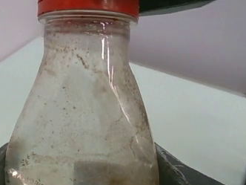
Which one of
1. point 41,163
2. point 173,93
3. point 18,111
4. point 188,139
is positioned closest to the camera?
point 41,163

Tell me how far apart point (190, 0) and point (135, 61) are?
0.732 metres

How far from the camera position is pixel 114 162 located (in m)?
0.107

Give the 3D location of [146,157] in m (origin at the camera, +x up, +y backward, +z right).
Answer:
(-0.025, -0.114, 0.009)

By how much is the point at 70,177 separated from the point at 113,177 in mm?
16

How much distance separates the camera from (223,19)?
0.717 m

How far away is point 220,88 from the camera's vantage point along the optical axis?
819 millimetres

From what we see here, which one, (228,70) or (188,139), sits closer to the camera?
(188,139)

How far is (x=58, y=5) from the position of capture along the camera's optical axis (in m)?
0.110

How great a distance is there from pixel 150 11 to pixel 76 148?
9.4cm

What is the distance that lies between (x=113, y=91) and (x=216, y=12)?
665 millimetres

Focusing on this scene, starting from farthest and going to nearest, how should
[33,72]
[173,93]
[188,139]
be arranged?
1. [33,72]
2. [173,93]
3. [188,139]

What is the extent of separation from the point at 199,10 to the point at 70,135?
68.5 centimetres

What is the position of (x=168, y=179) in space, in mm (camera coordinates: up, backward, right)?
(-31, -105, 16)

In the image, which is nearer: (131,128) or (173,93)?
(131,128)

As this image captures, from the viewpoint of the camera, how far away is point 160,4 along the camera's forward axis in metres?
0.165

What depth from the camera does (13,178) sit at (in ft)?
0.351

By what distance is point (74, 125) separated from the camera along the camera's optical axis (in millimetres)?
107

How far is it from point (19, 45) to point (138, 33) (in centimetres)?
39.3

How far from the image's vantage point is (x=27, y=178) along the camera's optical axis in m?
0.105

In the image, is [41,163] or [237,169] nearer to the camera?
[41,163]

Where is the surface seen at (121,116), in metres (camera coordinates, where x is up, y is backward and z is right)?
(-0.009, -0.112, -0.001)

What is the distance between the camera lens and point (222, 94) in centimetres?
73.2
